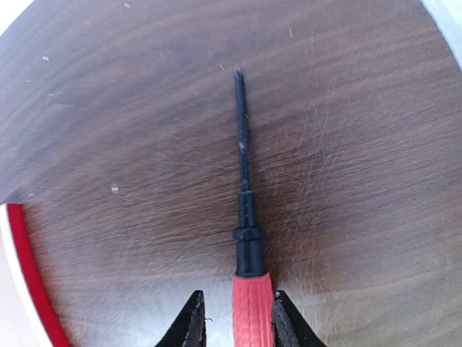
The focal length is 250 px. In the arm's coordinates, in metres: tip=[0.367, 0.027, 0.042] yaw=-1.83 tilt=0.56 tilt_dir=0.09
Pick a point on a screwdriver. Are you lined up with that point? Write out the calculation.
Screwdriver: at (253, 288)
Spot straight below the gripper: (245, 290)
Gap right in the picture ≈ 0.004 m
Gap up in the picture ≈ 0.001 m
Picture right, in the arm's axes = (cos(yaw), sin(yaw)) = (cos(-1.83), sin(-1.83)) = (-0.256, -0.967)
Picture up, in the arm's axes = (-sin(yaw), cos(yaw)) = (0.967, -0.256)
Move = gap right × picture right + gap up × picture up = 0.004 × (-0.256, -0.967) + 0.001 × (0.967, -0.256) = (0.000, -0.004) m
New position = tip + move = (0.367, 0.027) + (0.000, -0.004) = (0.367, 0.023) m
Length of the move = √(0.000² + (-0.004)²) = 0.004 m
Lined up (within 0.02 m)? 0.004 < 0.02, so yes
